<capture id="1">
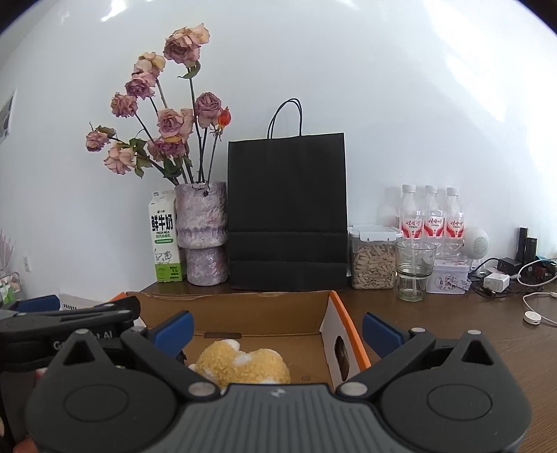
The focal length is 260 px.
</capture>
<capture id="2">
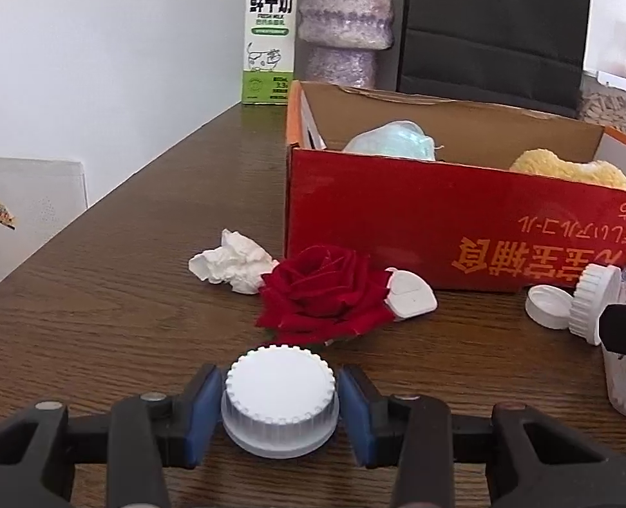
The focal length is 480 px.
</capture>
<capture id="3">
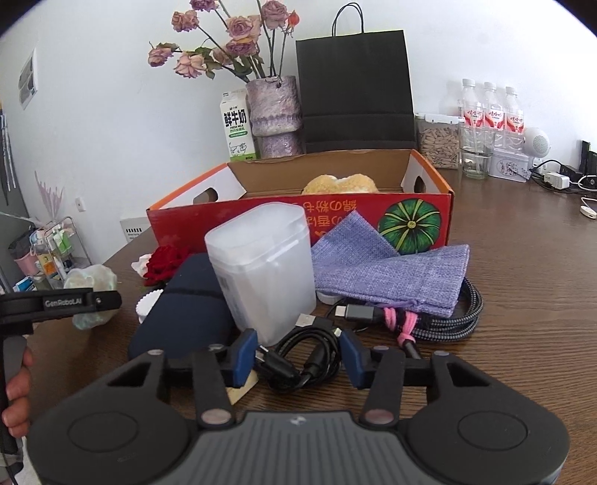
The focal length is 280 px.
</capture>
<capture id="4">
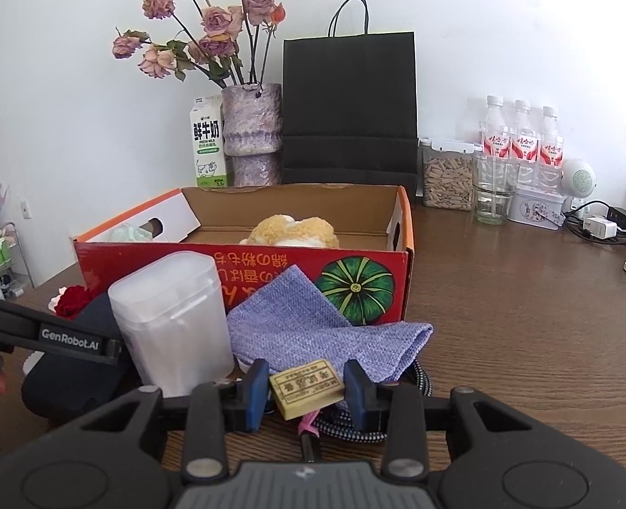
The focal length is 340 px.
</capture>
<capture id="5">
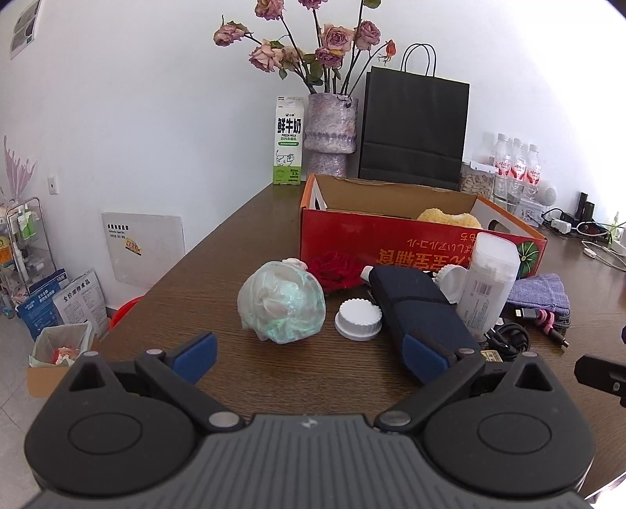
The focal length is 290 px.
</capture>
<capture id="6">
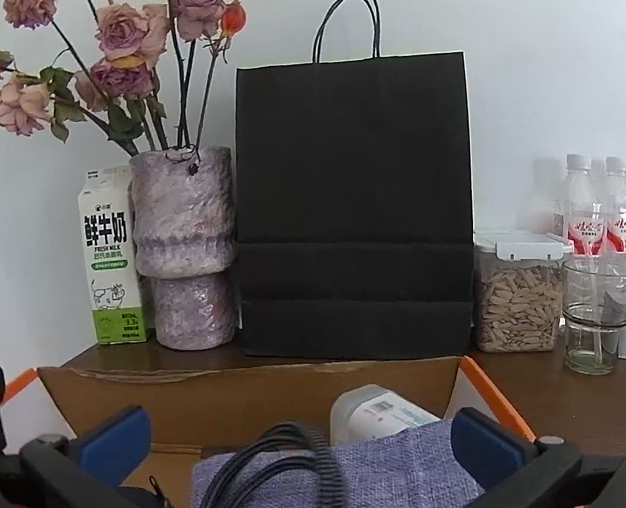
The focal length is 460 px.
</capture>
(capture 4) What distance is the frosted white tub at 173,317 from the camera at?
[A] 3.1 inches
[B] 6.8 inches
[B] 6.8 inches

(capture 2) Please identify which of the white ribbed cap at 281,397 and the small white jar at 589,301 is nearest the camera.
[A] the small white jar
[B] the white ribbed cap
[B] the white ribbed cap

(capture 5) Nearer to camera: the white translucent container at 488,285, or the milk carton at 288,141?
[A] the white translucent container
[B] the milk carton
[A] the white translucent container

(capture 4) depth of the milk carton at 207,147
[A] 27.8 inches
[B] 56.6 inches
[A] 27.8 inches

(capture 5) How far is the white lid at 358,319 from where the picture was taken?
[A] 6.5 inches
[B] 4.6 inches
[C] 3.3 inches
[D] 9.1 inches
[D] 9.1 inches

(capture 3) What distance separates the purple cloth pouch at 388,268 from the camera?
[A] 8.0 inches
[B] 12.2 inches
[A] 8.0 inches

